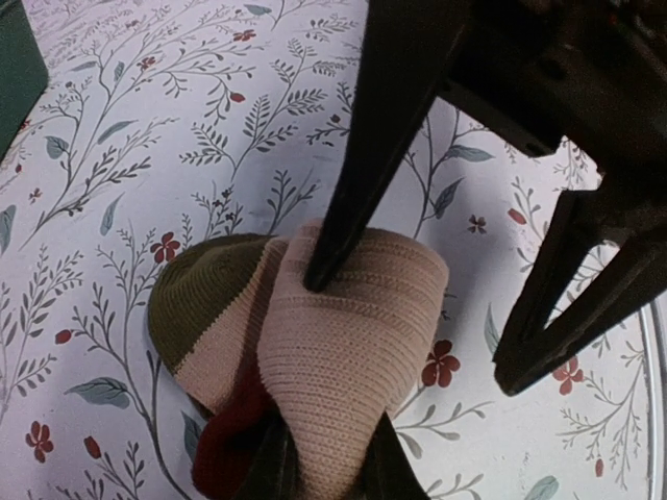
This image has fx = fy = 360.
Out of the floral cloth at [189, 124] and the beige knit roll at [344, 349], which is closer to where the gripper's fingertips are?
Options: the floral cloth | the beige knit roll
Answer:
the beige knit roll
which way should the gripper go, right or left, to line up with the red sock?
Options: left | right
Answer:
left
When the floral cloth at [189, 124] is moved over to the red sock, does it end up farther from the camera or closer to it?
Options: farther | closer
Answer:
closer
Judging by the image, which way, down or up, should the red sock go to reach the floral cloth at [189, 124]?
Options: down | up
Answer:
up
